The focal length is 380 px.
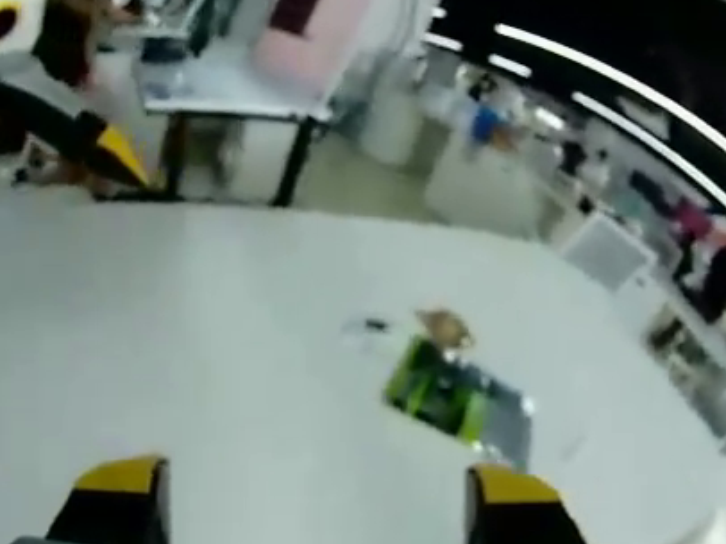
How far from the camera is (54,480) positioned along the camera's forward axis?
5.57 inches

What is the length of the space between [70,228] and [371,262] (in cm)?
36.8

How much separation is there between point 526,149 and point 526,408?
299.5cm

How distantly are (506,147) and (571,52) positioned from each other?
2075 mm

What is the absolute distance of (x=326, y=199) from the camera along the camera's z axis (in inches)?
93.59

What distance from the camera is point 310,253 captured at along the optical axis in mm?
457

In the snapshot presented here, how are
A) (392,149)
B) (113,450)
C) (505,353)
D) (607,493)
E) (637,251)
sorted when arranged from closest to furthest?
1. (113,450)
2. (607,493)
3. (505,353)
4. (637,251)
5. (392,149)

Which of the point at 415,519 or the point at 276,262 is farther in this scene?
the point at 276,262

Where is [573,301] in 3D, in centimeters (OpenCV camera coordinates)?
(45.2, 5.7, 72.6)

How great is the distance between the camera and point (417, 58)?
3.60 meters

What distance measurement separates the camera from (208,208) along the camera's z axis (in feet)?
1.48

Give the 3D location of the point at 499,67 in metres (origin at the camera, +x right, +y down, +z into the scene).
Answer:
(1.650, -2.386, 3.790)

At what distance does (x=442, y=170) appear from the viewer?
2772 millimetres

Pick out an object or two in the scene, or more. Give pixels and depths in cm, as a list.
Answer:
- pamphlet (444, 382): 35.7 cm

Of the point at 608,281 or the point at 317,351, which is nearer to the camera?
the point at 317,351

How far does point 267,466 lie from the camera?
0.22 meters

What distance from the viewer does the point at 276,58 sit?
588mm

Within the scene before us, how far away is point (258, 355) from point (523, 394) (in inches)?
11.57
